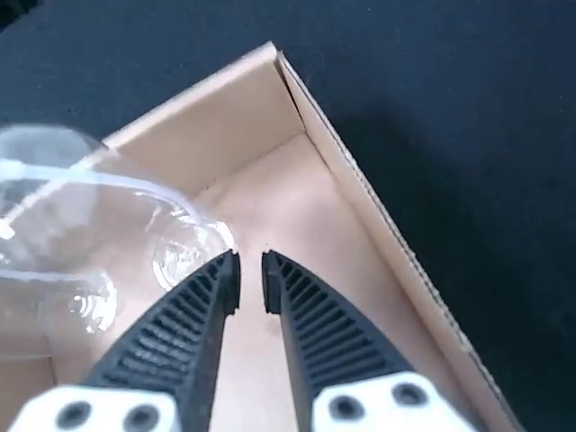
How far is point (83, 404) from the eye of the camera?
0.073 meters

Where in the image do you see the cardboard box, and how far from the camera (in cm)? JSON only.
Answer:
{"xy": [226, 117], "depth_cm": 14.4}

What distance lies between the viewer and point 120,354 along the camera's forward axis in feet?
0.284

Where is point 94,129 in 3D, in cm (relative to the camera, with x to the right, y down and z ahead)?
(-9.6, -4.2, 20.8)

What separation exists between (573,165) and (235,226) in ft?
0.412

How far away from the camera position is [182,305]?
0.101 metres

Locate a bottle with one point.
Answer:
(80, 235)

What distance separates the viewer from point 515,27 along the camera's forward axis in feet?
0.515

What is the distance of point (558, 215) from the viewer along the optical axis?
138 millimetres

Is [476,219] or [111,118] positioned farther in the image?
[111,118]

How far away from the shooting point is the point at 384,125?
6.43 inches

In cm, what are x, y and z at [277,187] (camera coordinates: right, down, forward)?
(-0.2, -1.0, 16.8)

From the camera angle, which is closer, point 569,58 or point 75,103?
point 569,58

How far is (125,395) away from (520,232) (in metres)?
0.131

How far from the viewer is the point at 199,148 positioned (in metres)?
0.152

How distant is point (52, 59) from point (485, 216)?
0.234 metres

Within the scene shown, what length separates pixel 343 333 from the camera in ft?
0.304

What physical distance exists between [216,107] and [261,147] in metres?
0.034
